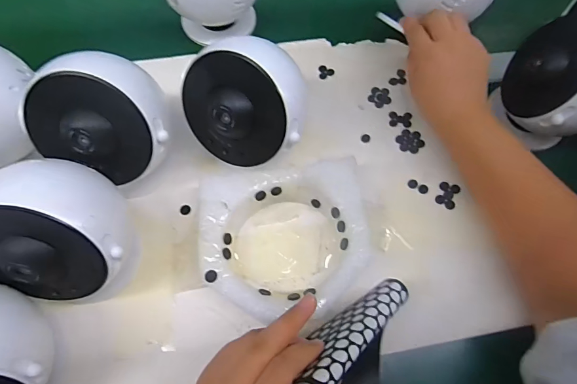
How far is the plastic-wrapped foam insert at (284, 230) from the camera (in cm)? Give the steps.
Opposite edges: (198, 240), (371, 240)
True size ≈ 15.5 cm
Size in pixels = 371 - 198 = 173 px
Focal length ≈ 380 px
Distance from the camera = focal length · true size / size in pixels = 380 · 15.5 / 173 = 34.0 cm
